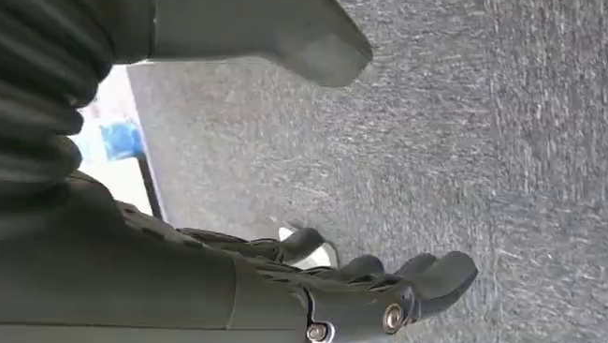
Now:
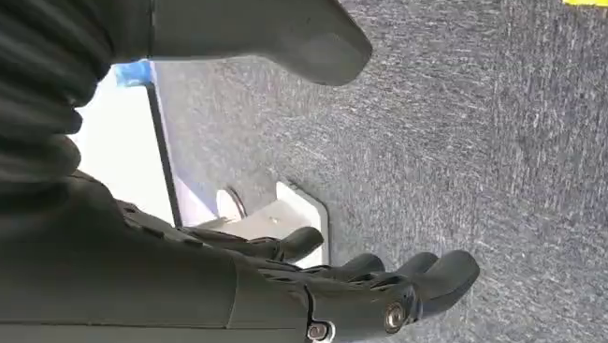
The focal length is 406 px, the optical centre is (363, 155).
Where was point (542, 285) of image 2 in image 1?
[576, 285]
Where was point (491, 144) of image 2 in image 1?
[497, 145]
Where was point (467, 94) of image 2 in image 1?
[464, 99]
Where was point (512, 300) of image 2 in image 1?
[545, 308]
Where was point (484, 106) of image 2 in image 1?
[484, 107]
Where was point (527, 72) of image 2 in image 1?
[521, 65]
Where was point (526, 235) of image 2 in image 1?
[549, 234]
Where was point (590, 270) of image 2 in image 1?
out of view
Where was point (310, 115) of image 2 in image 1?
[306, 153]
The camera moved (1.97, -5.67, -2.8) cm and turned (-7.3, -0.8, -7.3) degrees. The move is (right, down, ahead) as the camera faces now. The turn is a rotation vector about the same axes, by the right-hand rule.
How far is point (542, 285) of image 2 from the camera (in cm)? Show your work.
Match in image 1: (576, 285)
Lens distortion: small
Corrected for the turn = (576, 285) rotated by (7.3, 0.8, 7.3) degrees = (561, 256)
Shift in y = 256 - 285 = -29 px
Pixels from centre = 256 - 155 = 101 px
Depth = (focal length * move down - pixels from centre * move ahead) / shift = (406 * (-5.67) - 101 * (-2.8)) / (-29) = (-2302.02 - (-282.8)) / (-29) = -2019.22 / (-29) = 69.6 cm
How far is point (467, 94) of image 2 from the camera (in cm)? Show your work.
Match in image 1: (464, 99)
Lens distortion: small
Corrected for the turn = (464, 99) rotated by (7.3, 0.8, 7.3) degrees = (482, 59)
Shift in y = 59 - 94 = -35 px
Pixels from centre = 59 - 155 = -96 px
Depth = (focal length * move down - pixels from centre * move ahead) / shift = (406 * (-5.67) - (-96) * (-2.8)) / (-35) = (-2302.02 - 268.8) / (-35) = -2570.82 / (-35) = 73.5 cm
